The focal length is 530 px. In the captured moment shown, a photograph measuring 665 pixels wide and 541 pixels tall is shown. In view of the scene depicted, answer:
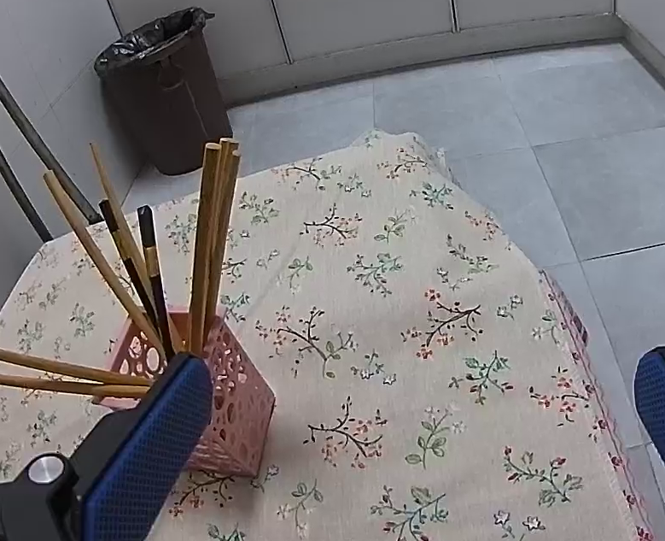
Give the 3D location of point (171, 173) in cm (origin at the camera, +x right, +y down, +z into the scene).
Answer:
(-37.6, -21.1, 116.0)

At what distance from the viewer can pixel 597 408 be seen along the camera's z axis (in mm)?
306

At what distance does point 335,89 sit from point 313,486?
107.4 centimetres

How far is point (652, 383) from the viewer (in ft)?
0.316

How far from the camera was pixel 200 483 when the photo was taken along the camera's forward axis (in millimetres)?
354

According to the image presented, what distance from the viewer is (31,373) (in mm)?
467

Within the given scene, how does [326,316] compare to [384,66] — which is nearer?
[326,316]

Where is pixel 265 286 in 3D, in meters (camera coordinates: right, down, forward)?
(-0.057, 0.014, 0.452)

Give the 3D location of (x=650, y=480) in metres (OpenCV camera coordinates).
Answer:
(0.341, 0.249, 0.477)

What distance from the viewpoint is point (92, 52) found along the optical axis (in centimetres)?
103.1

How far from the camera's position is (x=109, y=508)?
75 mm

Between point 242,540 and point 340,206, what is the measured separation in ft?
1.012

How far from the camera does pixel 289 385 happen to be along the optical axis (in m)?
0.391

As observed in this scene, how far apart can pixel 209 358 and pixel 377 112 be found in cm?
92.0

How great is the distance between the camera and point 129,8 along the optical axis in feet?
3.590

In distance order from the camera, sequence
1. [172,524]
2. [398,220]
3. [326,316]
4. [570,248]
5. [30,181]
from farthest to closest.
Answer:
[30,181], [570,248], [398,220], [326,316], [172,524]

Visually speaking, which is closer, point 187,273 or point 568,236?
point 187,273

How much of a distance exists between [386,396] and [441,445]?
0.055 metres

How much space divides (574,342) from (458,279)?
0.106 m

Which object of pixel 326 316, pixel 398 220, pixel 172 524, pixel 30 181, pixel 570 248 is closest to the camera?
pixel 172 524

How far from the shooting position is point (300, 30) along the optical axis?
3.734ft

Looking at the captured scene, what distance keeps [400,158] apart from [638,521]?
0.401 metres

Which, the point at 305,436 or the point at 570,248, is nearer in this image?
the point at 305,436
